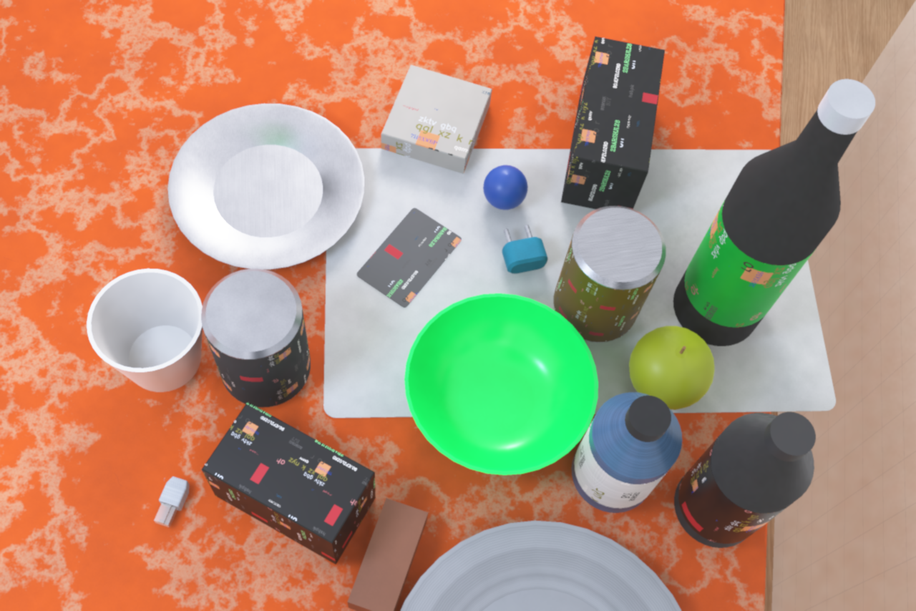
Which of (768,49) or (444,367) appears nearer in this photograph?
(444,367)

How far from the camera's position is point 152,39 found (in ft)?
3.354

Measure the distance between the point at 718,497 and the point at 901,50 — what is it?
37.43 inches

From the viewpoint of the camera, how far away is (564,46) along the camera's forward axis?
104.9 centimetres

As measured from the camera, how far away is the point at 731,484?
2.409 ft

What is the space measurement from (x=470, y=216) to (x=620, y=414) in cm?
27.2

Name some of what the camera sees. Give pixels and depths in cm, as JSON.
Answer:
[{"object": "box", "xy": [436, 119], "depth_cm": 97.2}, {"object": "bottle", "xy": [771, 223], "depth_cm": 74.7}]

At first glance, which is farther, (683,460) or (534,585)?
(683,460)

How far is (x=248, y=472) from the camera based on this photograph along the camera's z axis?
77.3 centimetres

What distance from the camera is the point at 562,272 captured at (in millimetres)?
874

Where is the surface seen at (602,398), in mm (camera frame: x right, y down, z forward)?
(121, 78, 891)

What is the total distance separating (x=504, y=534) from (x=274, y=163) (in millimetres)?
392

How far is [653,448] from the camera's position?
2.473 ft

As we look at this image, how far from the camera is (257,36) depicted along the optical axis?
1.032 meters

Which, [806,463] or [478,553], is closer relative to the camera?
[806,463]

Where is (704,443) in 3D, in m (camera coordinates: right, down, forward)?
(0.203, 0.114, 0.880)

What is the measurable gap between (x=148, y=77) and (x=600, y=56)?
42.1cm

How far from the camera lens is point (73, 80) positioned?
99.6cm
